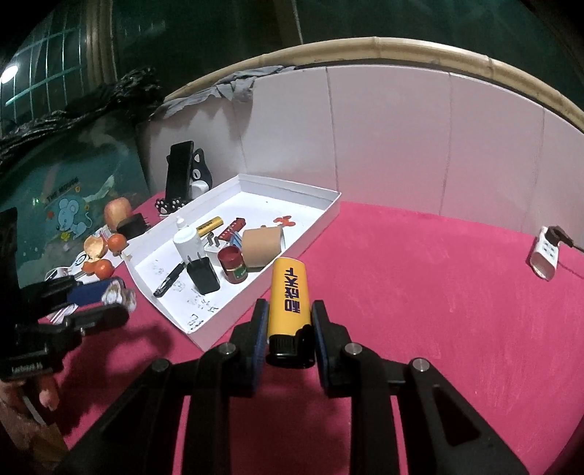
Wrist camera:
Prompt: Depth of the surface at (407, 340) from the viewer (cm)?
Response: Approx. 18.4cm

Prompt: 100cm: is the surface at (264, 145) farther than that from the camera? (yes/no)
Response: No

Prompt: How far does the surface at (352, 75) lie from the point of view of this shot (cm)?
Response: Approx. 26.3cm

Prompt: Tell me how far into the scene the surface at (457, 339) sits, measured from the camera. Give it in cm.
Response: Approx. 16.6cm

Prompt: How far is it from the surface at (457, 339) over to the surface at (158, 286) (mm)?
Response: Approx. 387mm

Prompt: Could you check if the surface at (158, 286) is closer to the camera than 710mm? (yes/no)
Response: Yes

